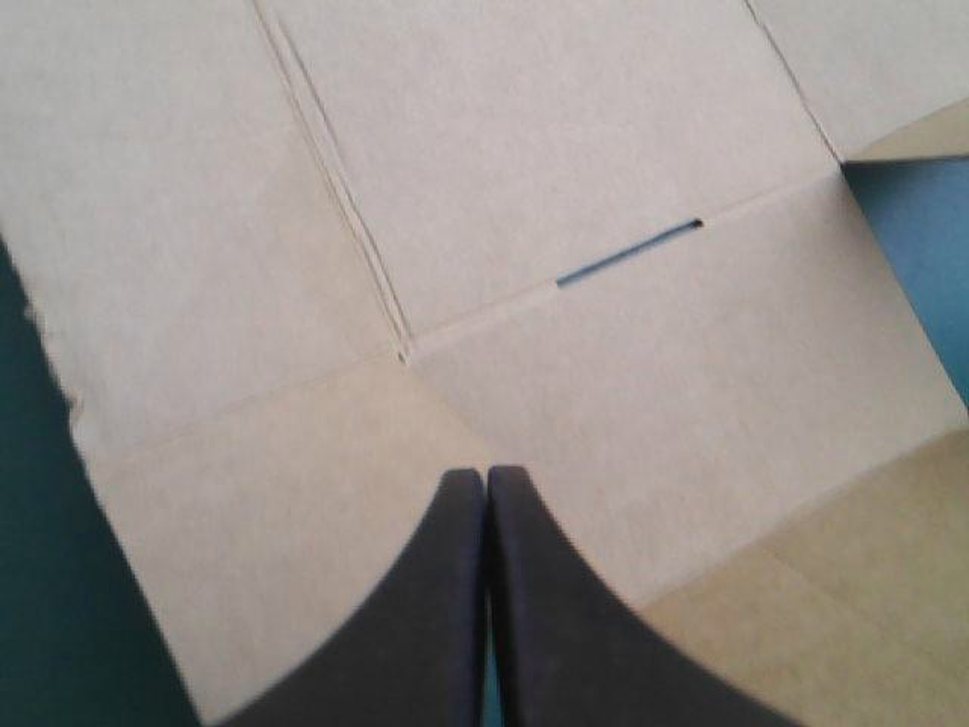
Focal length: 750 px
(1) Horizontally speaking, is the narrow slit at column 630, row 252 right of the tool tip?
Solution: yes
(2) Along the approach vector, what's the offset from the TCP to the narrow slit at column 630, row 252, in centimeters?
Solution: approximately 16.8 centimeters
